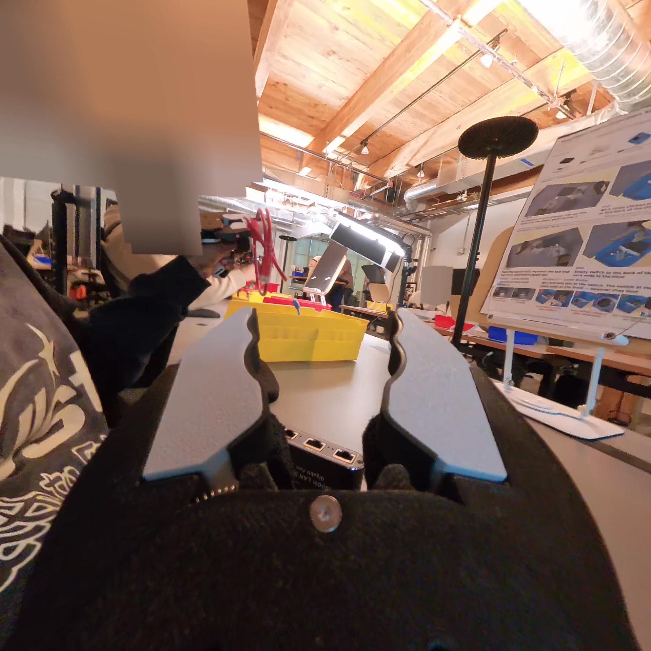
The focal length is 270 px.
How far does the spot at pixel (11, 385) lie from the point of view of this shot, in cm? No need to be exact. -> 18 centimeters
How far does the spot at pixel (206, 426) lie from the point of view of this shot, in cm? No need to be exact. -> 7 centimeters
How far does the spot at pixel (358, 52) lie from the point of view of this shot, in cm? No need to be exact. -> 293 centimeters
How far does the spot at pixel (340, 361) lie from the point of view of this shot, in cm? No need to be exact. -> 65 centimeters
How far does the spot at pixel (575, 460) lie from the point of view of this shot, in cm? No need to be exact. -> 35 centimeters
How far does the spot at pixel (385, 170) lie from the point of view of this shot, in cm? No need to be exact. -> 490 centimeters
